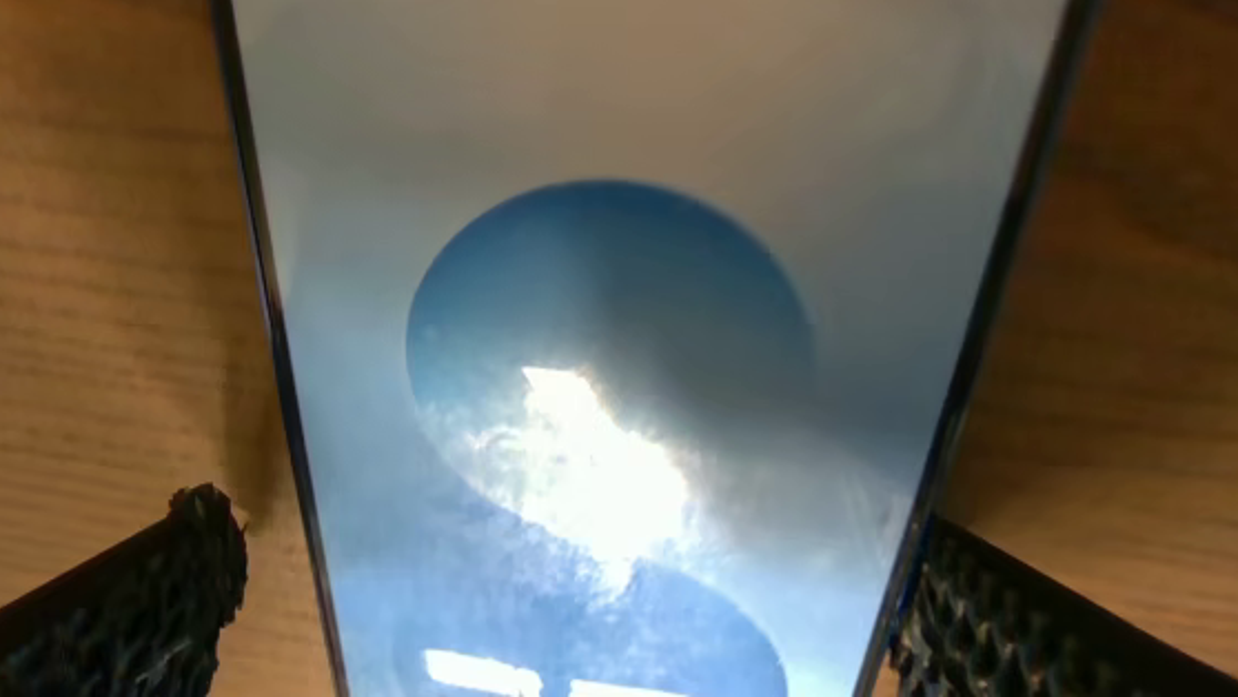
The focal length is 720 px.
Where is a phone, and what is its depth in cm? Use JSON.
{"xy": [648, 127], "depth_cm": 6.8}
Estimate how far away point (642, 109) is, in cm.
6.7
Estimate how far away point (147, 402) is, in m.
0.096
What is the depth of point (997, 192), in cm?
6.9
